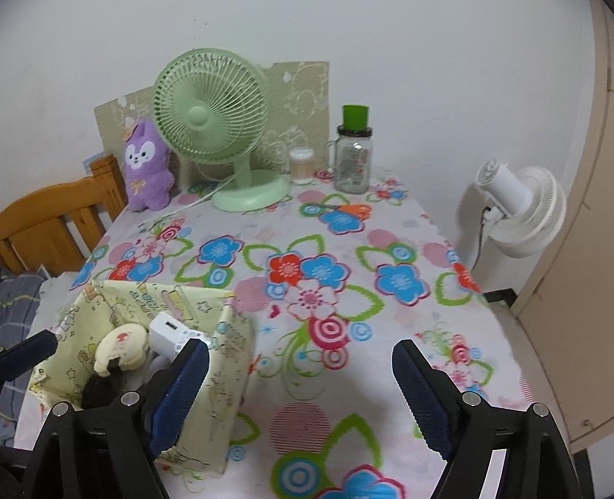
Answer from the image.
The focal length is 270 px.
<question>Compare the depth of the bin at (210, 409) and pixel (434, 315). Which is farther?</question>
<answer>pixel (434, 315)</answer>
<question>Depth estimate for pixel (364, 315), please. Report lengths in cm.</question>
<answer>around 32.7 centimeters</answer>
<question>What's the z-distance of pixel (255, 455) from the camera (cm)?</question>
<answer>around 19.7 centimeters</answer>
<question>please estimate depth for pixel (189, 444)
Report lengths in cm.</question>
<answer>around 12.9 centimeters</answer>
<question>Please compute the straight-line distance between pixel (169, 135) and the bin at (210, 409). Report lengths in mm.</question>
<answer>around 453 millimeters</answer>
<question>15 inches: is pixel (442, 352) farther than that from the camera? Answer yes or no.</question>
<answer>no</answer>
